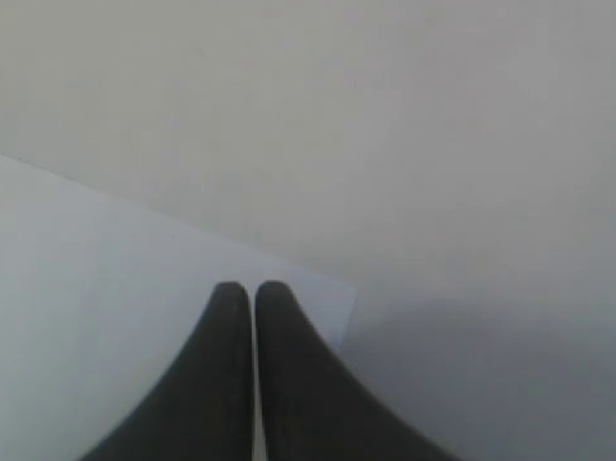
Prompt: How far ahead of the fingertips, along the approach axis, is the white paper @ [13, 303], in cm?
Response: 4.2

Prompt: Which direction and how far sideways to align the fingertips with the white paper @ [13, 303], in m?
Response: left by 0.060

